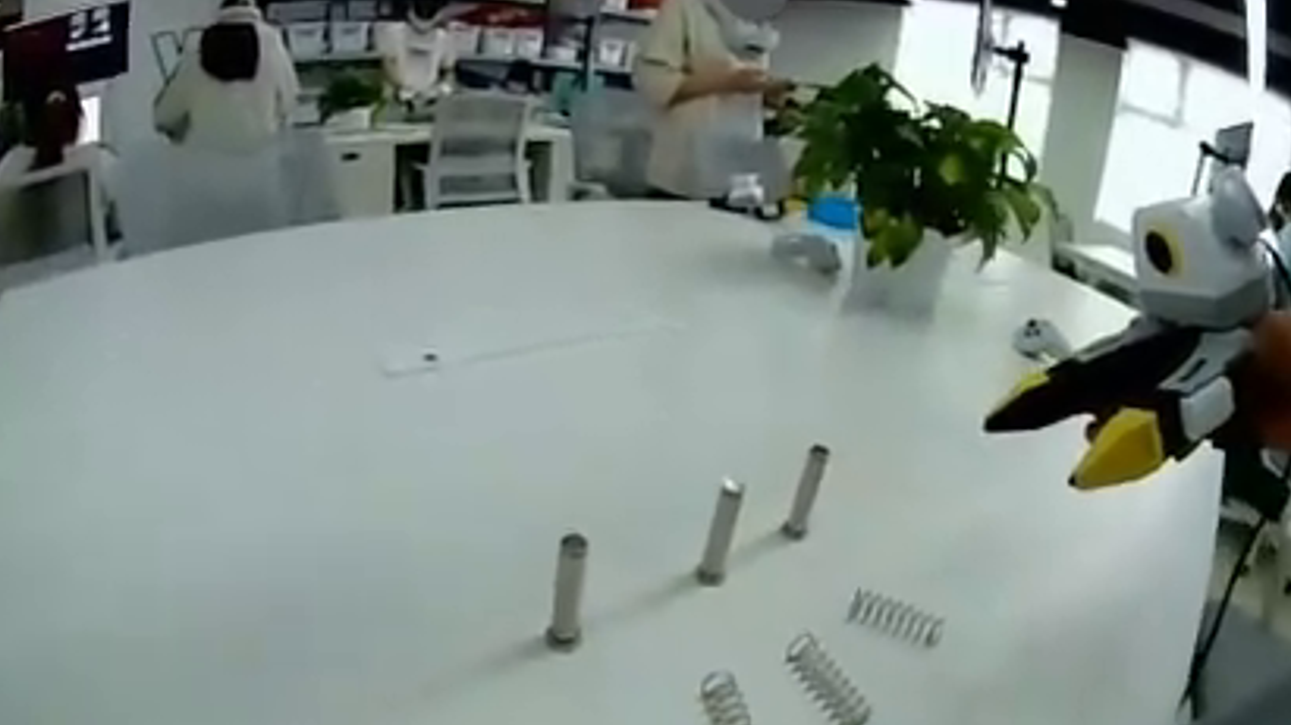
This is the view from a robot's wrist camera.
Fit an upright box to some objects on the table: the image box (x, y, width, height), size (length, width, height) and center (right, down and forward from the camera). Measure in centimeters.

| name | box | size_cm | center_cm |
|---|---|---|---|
| metal cylindrical pin | [547, 534, 40, 116] | [1.2, 0.8, 5.9] | [-3.3, 10.1, 27.0] |

